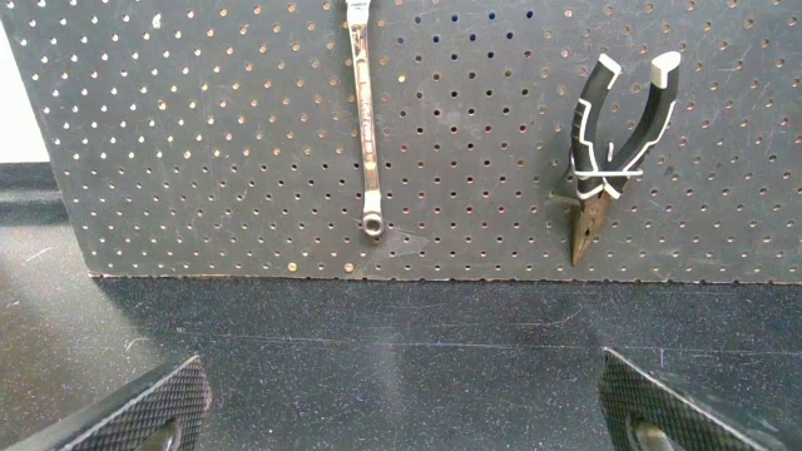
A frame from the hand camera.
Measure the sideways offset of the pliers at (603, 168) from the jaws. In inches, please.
5.5 right
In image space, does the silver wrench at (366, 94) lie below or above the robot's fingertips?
Above.
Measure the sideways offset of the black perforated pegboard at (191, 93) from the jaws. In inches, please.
7.0 left
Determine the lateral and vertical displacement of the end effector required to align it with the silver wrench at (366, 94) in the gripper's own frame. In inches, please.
1.4 left, 1.1 up
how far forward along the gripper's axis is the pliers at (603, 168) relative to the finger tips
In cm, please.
22.1
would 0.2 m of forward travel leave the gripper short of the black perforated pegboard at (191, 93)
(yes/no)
Yes.
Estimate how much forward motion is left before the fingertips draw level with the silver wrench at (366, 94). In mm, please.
241
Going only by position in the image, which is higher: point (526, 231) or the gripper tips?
Point (526, 231).
